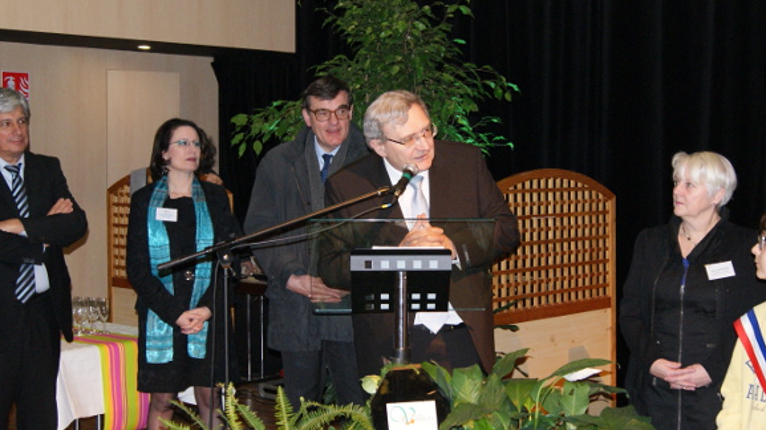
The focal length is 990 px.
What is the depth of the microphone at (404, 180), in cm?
239.3
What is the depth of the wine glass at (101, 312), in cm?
477.7
